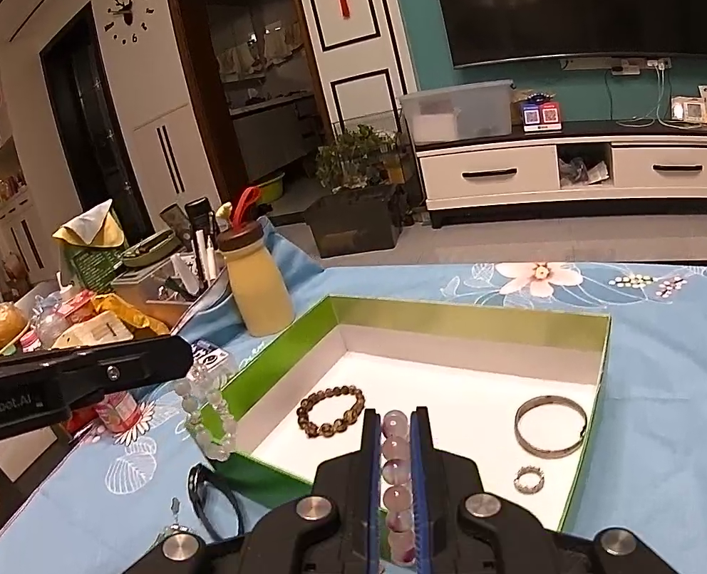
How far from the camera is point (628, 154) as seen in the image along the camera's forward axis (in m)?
1.490

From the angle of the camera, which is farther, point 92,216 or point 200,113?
point 200,113

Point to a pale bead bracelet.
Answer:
(211, 416)

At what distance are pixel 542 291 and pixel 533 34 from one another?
5.651 ft

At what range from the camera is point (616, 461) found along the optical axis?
0.254 m

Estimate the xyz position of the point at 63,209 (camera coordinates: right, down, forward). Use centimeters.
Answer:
(-262.8, -72.6, 328.8)

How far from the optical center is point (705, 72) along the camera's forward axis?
1361 mm

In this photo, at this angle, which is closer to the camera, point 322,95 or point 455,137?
point 455,137

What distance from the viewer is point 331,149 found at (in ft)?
6.764

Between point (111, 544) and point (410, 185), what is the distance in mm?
1994

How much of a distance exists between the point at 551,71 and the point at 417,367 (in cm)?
190.1

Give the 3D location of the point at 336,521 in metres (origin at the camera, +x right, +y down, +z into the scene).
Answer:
(-0.004, 0.043, 0.073)

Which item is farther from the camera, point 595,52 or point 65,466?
point 595,52

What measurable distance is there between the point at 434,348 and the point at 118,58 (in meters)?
3.297

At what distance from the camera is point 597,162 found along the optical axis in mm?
1676

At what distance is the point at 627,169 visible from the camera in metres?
1.525

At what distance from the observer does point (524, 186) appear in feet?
5.706

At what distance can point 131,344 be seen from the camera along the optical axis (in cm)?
16.4
